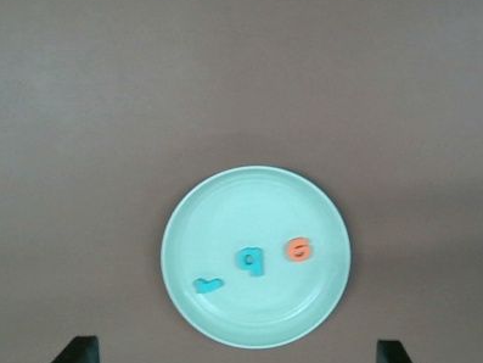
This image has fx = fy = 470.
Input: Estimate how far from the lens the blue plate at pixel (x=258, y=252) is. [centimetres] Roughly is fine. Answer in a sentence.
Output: The range from the camera to the blue plate at pixel (x=258, y=252) is 51cm.
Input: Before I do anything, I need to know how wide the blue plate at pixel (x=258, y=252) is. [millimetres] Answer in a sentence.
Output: The real width of the blue plate at pixel (x=258, y=252) is roughly 200mm.
